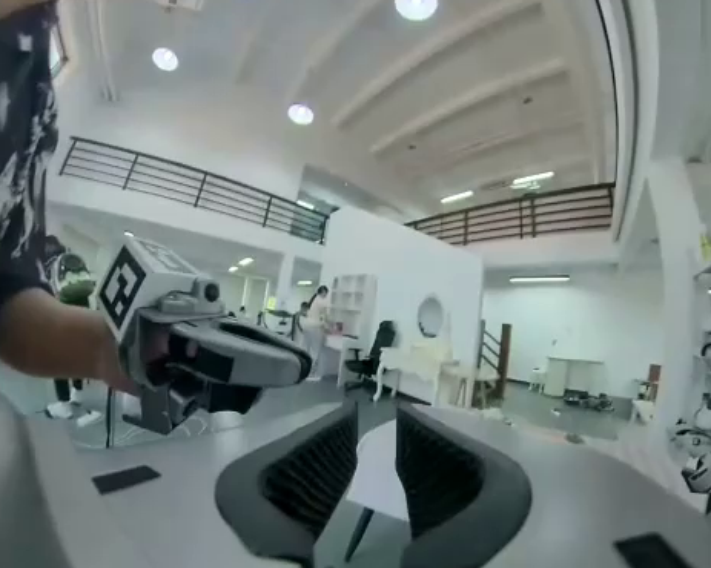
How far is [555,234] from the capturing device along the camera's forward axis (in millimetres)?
3250

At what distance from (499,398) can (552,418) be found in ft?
3.489

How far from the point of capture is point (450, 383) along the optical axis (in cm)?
258.2

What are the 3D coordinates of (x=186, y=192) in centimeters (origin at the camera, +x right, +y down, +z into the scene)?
(-357.7, -192.8, 423.4)

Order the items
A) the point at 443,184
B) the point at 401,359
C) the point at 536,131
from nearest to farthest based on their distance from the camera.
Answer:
the point at 401,359, the point at 536,131, the point at 443,184

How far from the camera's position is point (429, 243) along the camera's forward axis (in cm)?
338.8

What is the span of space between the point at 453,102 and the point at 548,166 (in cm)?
350.7

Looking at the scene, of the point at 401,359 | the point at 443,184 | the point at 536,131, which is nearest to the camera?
the point at 401,359

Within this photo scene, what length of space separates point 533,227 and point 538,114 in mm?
3193

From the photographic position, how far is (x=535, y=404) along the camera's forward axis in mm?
2986

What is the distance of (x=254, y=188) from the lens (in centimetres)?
510.5

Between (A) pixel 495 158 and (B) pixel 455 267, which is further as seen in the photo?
(A) pixel 495 158

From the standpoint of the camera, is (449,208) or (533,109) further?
(449,208)

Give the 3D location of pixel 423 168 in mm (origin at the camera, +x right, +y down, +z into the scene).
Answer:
(2187, -3902, 7109)

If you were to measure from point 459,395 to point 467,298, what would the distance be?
124.4cm

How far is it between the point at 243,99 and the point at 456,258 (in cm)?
632.7

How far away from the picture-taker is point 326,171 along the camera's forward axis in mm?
6380

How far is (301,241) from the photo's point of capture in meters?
5.702

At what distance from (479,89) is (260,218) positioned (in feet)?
19.414

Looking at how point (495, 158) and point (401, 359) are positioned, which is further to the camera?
point (495, 158)

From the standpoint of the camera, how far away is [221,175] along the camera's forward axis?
15.617 ft

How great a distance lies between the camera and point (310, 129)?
19.332 ft

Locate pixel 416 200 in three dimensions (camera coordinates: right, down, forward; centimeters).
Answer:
(227.0, -318.3, 829.7)
